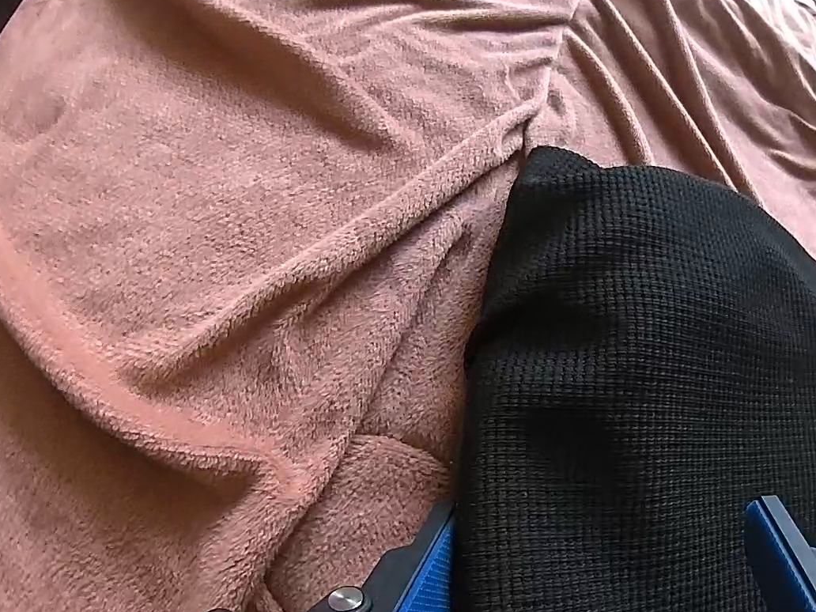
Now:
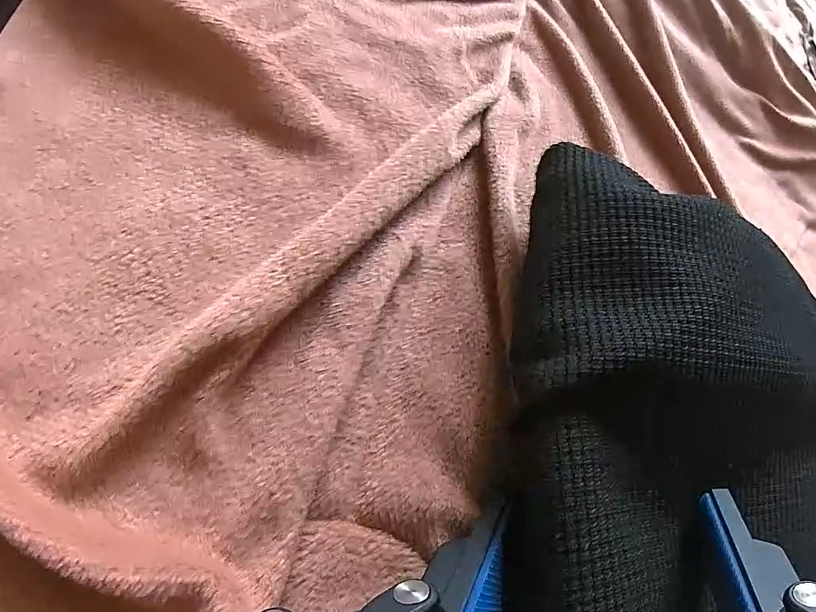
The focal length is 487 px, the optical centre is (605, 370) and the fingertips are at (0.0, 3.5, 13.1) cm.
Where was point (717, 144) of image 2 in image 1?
[746, 154]
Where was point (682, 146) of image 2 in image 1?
[710, 155]
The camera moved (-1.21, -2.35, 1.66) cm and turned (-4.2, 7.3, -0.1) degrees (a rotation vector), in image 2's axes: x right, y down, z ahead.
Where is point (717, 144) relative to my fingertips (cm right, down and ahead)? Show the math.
Match in image 1: (746, 154)
Lens distortion: too large to triangulate
Estimated depth ≈ 26.8 cm
Right of the camera ≈ 6.8 cm
Down from the camera ≈ -13.7 cm
From the fingertips = (right, down, depth) - fingertips = (6.8, -13.7, 26.8) - (0.0, 3.5, 13.1) = (6.8, -17.2, 13.7) cm
Is that point where the fingertips would close? no
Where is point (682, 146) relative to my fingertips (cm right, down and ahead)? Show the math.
Match in image 1: (710, 155)
Lens distortion: too large to triangulate
Estimated depth ≈ 21.7 cm
Right of the camera ≈ 3.7 cm
Down from the camera ≈ -10.9 cm
From the fingertips = (right, down, depth) - fingertips = (3.7, -10.9, 21.7) - (0.0, 3.5, 13.1) = (3.7, -14.4, 8.6) cm
Is that point where the fingertips would close? no
